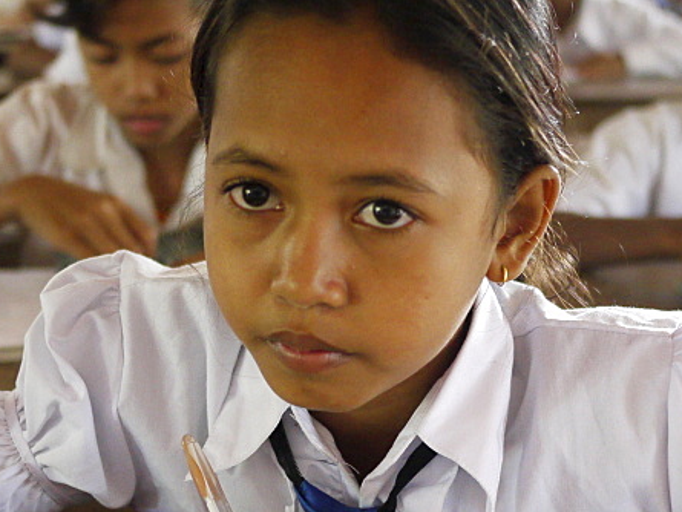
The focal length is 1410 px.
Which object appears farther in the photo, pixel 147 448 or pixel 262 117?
pixel 147 448

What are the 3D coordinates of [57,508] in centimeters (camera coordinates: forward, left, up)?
(105, 21, -19)

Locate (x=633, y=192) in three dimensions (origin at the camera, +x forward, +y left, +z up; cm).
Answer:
(230, -48, 10)

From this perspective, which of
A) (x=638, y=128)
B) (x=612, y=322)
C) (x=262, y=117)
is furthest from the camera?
(x=638, y=128)

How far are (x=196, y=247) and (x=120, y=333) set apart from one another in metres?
0.66

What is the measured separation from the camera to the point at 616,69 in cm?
458

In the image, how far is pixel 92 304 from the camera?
103cm

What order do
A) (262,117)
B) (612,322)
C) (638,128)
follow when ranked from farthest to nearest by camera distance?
(638,128) → (612,322) → (262,117)

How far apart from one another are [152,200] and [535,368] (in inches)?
51.9

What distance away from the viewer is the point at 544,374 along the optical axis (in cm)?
99

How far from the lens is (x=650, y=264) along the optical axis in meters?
1.98

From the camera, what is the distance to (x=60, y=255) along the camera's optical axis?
7.17 ft

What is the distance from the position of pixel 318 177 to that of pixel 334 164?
0.01m

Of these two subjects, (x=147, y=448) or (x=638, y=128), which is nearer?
(x=147, y=448)

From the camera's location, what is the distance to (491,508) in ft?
3.18

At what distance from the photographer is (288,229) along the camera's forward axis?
83 centimetres

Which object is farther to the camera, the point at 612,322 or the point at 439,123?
the point at 612,322

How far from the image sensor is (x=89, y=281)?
1.04m

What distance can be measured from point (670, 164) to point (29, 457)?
1.53 metres

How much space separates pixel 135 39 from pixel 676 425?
1.29 meters

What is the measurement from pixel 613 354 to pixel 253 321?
0.27 m

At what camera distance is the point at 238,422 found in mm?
999

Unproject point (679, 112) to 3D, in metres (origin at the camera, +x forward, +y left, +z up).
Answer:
(2.32, -0.55, 0.23)
